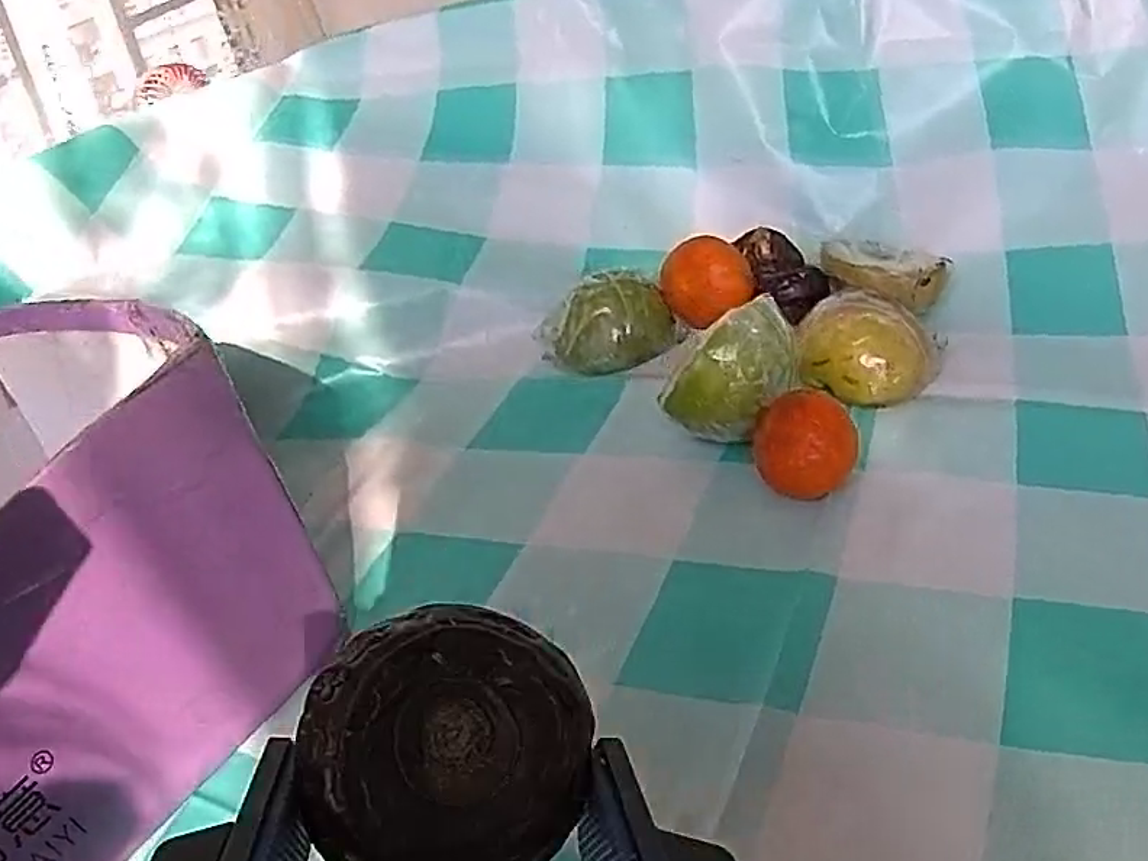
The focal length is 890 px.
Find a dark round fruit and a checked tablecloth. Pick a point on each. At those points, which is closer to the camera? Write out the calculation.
Dark round fruit: pixel (447, 754), depth ≈ 10.8 cm
Checked tablecloth: pixel (1092, 747), depth ≈ 18.2 cm
Depths: 10.8 < 18.2
Closer to the camera: dark round fruit
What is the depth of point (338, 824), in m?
0.107
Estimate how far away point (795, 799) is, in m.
0.207
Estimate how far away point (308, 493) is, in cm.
39.6
